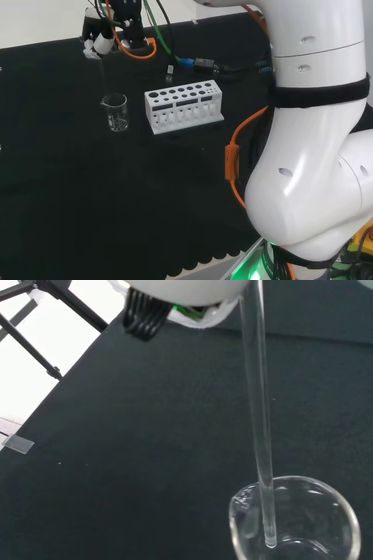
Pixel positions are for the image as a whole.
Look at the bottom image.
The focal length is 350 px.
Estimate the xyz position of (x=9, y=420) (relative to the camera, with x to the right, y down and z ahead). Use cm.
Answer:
(-85.3, -0.4, 171.8)

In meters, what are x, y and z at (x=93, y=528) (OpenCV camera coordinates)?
(-0.092, 0.106, 0.350)

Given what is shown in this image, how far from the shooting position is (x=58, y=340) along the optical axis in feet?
6.624

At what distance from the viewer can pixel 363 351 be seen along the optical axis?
39.5 centimetres

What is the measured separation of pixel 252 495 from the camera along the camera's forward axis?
22.7cm

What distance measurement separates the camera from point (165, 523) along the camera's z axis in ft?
1.093

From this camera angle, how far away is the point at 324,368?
15.56 inches

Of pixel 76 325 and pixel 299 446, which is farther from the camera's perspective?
pixel 76 325

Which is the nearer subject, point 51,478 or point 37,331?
point 51,478

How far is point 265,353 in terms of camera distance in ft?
1.422

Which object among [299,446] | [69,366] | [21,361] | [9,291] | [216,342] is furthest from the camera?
[21,361]

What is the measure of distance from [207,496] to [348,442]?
0.141 metres

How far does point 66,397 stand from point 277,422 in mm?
282

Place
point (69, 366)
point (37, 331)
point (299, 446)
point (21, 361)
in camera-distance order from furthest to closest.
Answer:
1. point (37, 331)
2. point (21, 361)
3. point (69, 366)
4. point (299, 446)

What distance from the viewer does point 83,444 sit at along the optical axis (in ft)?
1.389

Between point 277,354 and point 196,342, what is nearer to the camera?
point 277,354

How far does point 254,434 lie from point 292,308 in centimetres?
20.9

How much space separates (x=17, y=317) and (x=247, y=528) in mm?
2449

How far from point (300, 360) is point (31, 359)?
1.886 metres

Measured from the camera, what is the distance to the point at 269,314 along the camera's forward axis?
0.477 metres

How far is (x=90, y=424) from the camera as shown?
0.440m

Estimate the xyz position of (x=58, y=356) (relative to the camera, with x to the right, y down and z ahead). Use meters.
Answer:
(-0.700, -0.347, 1.929)

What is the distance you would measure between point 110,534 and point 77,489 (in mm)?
71
